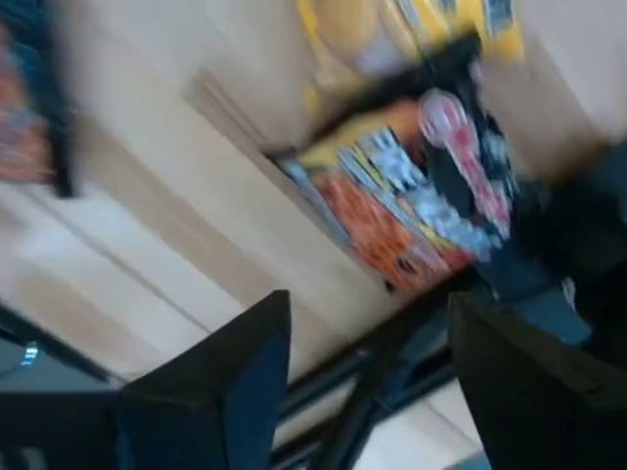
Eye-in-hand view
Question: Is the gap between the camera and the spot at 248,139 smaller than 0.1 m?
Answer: Nope.

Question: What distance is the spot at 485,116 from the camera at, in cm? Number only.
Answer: 20.7

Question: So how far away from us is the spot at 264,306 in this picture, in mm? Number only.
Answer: 94

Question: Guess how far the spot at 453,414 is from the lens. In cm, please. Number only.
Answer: 36.7

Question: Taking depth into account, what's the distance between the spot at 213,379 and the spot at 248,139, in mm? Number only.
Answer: 223

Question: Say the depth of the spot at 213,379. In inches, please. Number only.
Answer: 2.5

